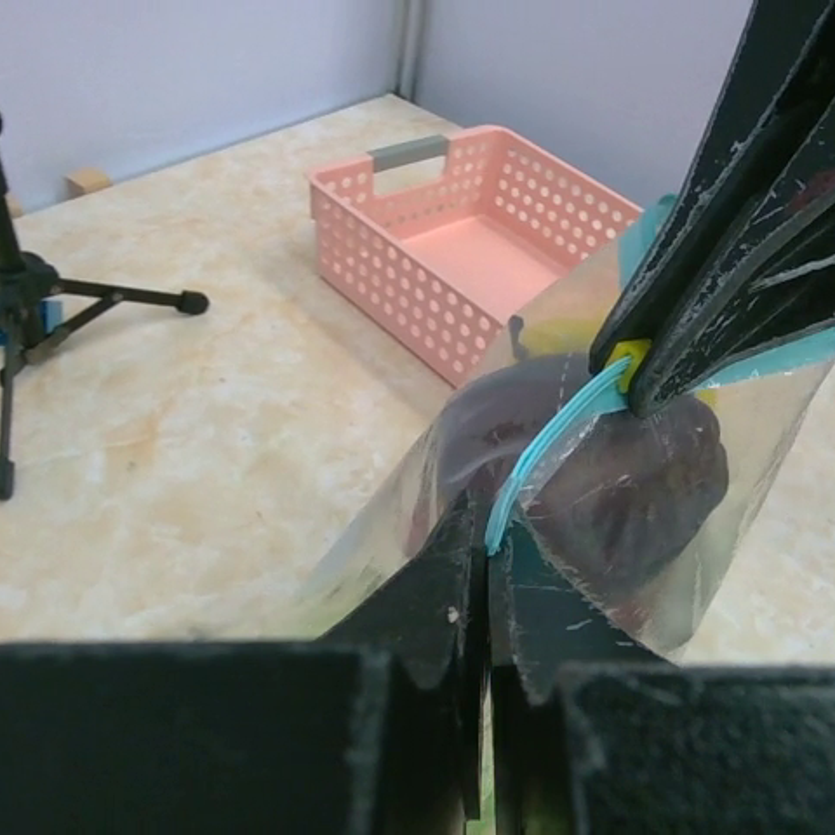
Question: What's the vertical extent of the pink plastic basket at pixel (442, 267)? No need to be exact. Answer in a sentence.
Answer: The pink plastic basket at pixel (442, 267) stands 84 millimetres high.

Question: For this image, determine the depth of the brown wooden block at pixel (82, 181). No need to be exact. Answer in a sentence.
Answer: The brown wooden block at pixel (82, 181) appears at a camera distance of 622 millimetres.

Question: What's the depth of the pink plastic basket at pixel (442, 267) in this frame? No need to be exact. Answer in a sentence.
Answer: The pink plastic basket at pixel (442, 267) sits 632 millimetres from the camera.

